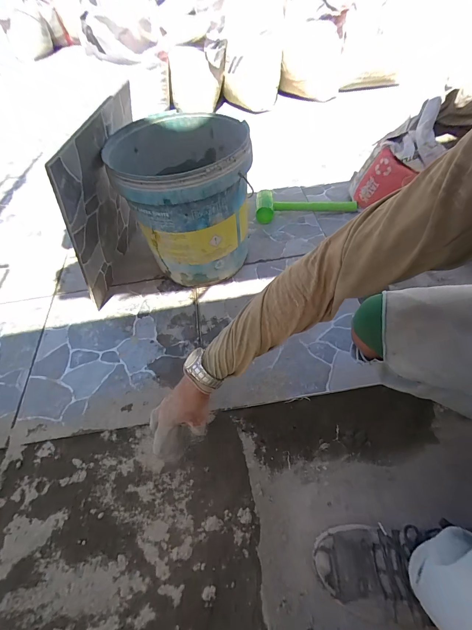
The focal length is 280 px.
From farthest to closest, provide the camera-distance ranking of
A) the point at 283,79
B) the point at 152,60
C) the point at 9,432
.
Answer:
1. the point at 283,79
2. the point at 152,60
3. the point at 9,432

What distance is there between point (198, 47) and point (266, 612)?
1.691 meters

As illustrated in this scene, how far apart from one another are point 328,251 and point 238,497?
0.440 meters

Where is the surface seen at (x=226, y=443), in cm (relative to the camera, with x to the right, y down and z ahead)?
(-1.8, 25.1, 55.6)

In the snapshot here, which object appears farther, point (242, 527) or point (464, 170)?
point (242, 527)

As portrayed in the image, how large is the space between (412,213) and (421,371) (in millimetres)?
285

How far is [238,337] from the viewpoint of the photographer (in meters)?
0.403

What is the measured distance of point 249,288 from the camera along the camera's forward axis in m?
0.764

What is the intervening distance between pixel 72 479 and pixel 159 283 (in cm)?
48.3

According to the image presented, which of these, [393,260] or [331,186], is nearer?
[393,260]

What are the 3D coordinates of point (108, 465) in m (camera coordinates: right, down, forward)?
(-0.245, 0.288, 0.546)

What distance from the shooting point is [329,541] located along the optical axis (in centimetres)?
44.7

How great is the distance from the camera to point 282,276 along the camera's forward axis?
38.2cm

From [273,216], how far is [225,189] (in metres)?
0.367

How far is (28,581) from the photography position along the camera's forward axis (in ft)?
1.491

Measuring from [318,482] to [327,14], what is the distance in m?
1.651

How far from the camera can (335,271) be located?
0.341 m

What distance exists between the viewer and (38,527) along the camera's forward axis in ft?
1.620

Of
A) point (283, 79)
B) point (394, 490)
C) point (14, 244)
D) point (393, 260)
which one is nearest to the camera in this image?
point (393, 260)

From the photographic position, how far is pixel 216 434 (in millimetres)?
563

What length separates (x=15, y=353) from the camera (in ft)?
2.298

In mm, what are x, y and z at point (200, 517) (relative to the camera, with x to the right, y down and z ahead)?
(-61, 345, 486)

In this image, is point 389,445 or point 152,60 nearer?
point 389,445
